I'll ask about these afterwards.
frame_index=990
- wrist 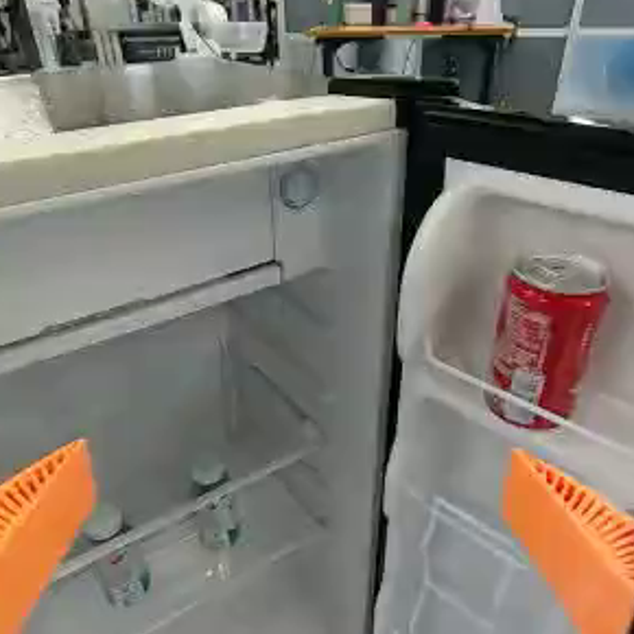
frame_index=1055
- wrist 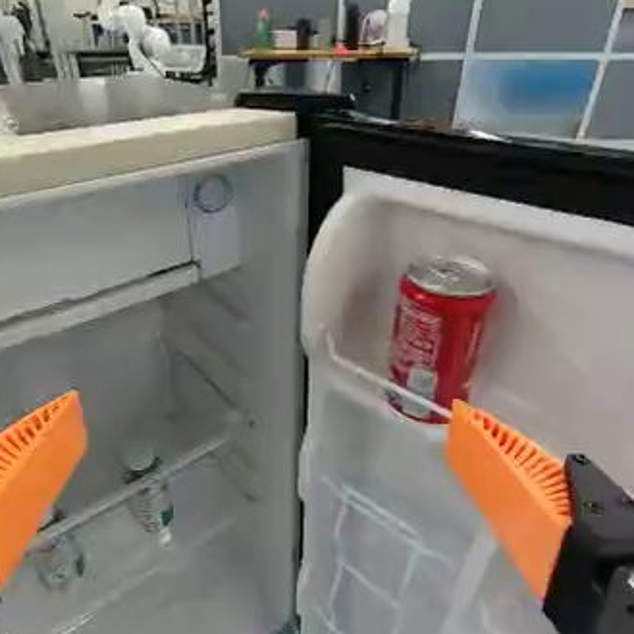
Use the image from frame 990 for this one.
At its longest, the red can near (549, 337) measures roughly 4.2 inches.
